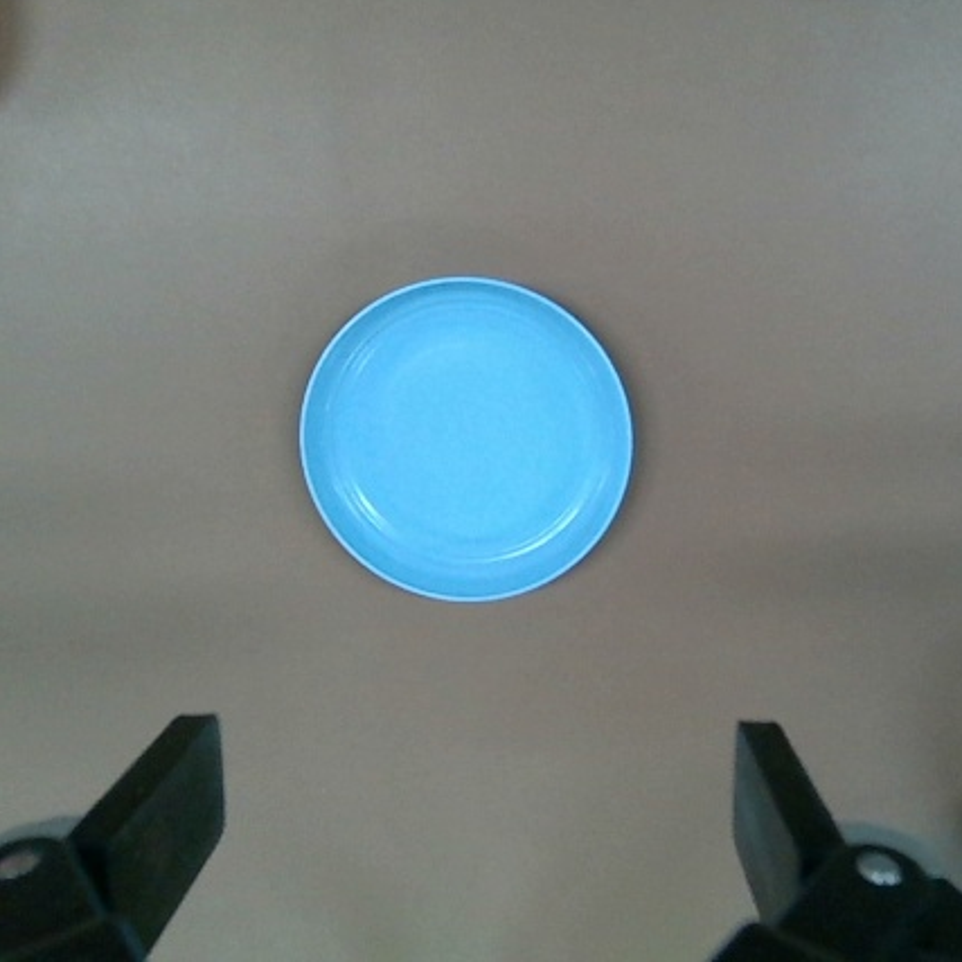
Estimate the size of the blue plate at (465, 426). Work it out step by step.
Physical size: about 20.2 cm
Edge pixels: (300, 439), (631, 439)
Size in pixels = 631 - 300 = 331 px
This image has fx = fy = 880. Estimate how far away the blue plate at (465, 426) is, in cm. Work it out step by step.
Distance from the camera = focal length * physical size / size in pixels = 880 * 20.2 / 331 = 53.7 cm
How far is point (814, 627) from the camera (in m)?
0.569
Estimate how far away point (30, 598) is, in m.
0.574
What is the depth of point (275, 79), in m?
0.510
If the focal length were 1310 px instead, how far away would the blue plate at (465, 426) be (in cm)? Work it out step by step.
Distance from the camera = focal length * physical size / size in pixels = 1310 * 20.2 / 331 = 79.9 cm
